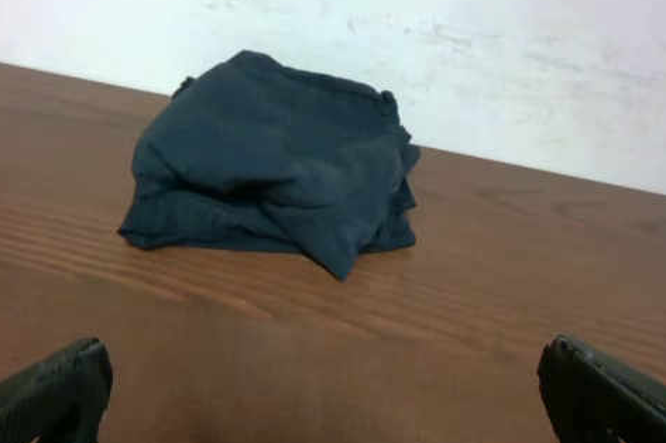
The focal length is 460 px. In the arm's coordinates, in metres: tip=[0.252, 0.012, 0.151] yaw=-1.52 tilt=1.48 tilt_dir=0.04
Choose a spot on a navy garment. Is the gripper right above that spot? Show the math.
Navy garment: pixel (275, 155)
Going straight down, the gripper lands: below the image
Offset right in the image ≈ -0.026 m
Offset up in the image ≈ 0.263 m
Image right, in the arm's axes = (cos(yaw), sin(yaw)) = (cos(-1.52), sin(-1.52)) = (0.051, -0.999)
Image up, in the arm's axes = (-sin(yaw), cos(yaw)) = (0.999, 0.051)
Move = offset right × image right + offset up × image up = -0.026 × (0.051, -0.999) + 0.263 × (0.999, 0.051) = (0.261, 0.039) m
New position = tip + move = (0.252, 0.012) + (0.261, 0.039) = (0.513, 0.051) m
Distance to move = √(0.261² + 0.039²) = 0.264 m
Lined up (within 0.02 m)? 0.264 ≥ 0.02, so no
